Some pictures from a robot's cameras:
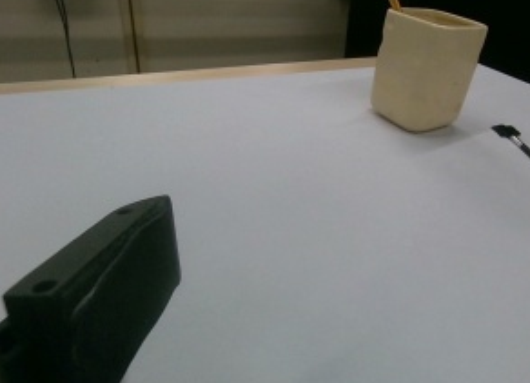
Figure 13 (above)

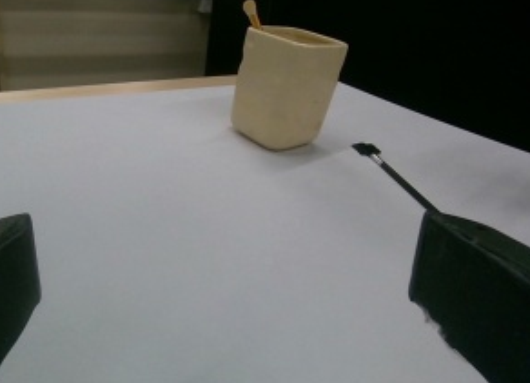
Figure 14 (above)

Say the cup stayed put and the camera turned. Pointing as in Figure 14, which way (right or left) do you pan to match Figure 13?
left
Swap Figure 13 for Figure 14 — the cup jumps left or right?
left
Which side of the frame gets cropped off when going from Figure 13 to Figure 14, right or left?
left
